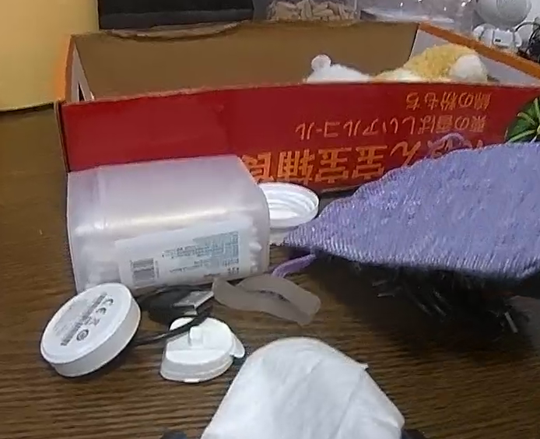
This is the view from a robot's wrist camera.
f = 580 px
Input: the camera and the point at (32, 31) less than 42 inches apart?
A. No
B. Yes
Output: B
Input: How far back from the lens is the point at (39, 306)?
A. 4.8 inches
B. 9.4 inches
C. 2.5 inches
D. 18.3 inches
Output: B
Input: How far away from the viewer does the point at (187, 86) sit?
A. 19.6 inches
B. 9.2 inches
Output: A
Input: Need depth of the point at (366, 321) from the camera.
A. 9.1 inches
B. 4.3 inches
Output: A
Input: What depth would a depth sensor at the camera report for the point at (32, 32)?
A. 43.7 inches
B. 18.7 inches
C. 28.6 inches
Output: B
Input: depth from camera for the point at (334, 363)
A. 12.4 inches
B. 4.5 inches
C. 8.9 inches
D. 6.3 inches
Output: D
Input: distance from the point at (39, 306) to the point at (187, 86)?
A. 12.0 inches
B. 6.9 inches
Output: A
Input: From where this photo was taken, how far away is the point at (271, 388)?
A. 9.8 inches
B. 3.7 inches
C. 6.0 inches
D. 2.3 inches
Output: C
